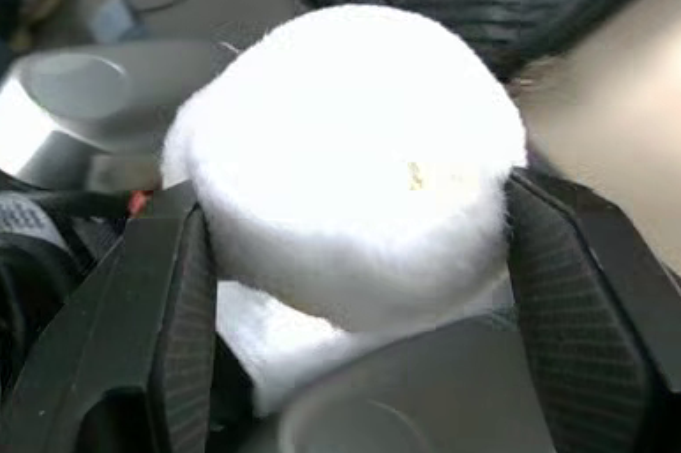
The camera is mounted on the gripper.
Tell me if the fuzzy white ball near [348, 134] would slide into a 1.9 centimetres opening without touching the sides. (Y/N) N
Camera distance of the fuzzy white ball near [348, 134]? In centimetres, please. Close to 8.9 centimetres.
